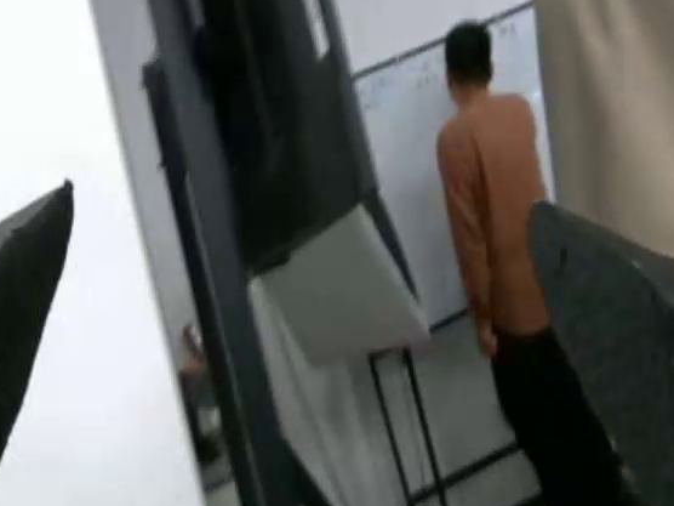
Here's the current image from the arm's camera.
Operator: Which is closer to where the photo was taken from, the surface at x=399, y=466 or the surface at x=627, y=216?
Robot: the surface at x=627, y=216
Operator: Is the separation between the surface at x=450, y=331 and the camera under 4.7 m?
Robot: yes
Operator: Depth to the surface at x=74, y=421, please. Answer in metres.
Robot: 0.54 m
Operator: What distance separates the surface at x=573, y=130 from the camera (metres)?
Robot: 1.11 m
